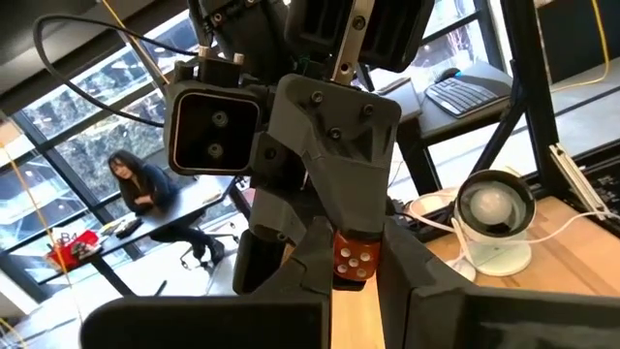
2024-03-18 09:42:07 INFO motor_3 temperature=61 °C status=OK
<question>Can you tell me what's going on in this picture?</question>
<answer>Black robotic gripper fingers hold a red die above a wooden surface, with a lamp-like white object to the right and a person sitting at a table in the background.</answer>
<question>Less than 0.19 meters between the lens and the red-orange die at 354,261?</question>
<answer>Yes.</answer>
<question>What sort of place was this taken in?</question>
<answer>An office or lab-like room with large windows</answer>
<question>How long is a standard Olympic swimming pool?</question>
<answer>An Olympic swimming pool is 50 metres long.</answer>
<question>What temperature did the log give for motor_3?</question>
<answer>61 °C</answer>
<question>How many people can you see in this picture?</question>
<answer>One person</answer>
